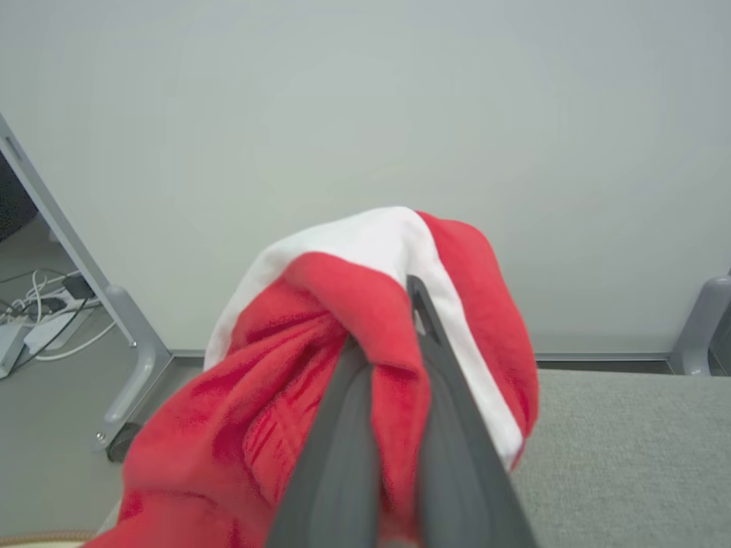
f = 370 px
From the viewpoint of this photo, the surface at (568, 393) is 0.25 m away.
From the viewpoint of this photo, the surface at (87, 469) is 0.70 m away.
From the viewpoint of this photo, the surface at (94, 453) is 0.73 m away.
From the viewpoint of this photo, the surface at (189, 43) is 0.49 m away.
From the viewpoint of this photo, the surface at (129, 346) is 0.98 m away.
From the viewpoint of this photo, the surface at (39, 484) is 0.69 m away.
